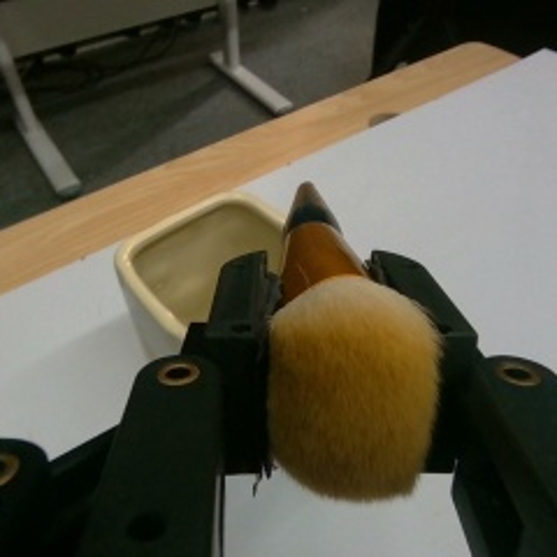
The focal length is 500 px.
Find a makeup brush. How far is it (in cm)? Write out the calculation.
Position in the image: (356, 342)
Opposite edges: (269, 338), (440, 349)
Apparent span = sqrt((440 - 269)**2 + (349 - 338)**2) = 171 px
True span ~ 2.6 cm
Depth = focal length * true span / apparent span = 500 * 2.6 / 171 = 7.6 cm
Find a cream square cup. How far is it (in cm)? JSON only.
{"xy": [170, 258], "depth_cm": 26.1}
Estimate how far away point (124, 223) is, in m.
0.434
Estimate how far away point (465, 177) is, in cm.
44.0
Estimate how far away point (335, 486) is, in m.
0.072
